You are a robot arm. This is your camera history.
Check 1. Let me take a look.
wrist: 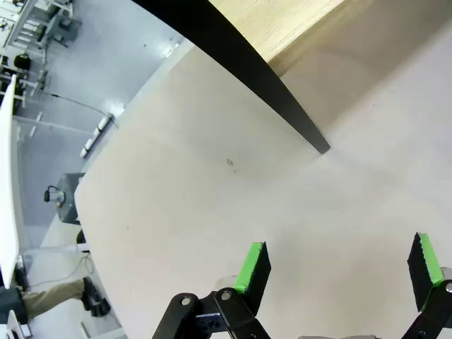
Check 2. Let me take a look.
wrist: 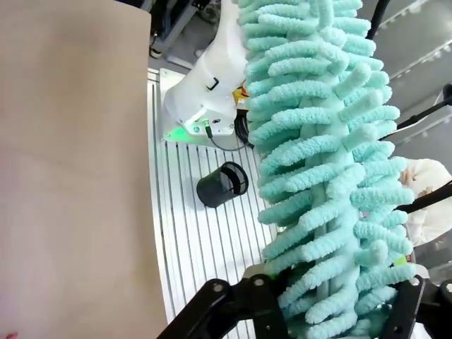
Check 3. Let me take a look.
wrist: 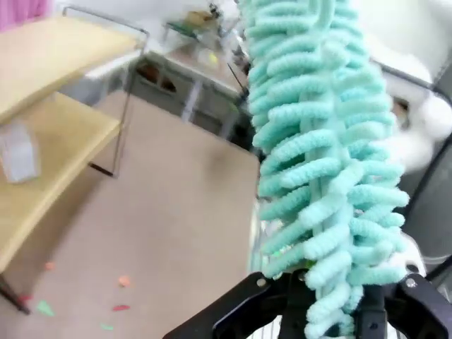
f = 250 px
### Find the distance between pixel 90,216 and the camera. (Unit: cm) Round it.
56 centimetres

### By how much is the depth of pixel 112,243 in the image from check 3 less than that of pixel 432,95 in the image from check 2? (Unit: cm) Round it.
131 centimetres

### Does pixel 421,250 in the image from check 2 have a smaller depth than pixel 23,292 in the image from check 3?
no

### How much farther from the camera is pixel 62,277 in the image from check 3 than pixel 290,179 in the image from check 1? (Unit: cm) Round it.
17 centimetres

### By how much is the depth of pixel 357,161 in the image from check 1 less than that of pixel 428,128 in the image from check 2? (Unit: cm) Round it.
165 centimetres

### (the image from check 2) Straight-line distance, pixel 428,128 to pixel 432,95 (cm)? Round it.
38 centimetres

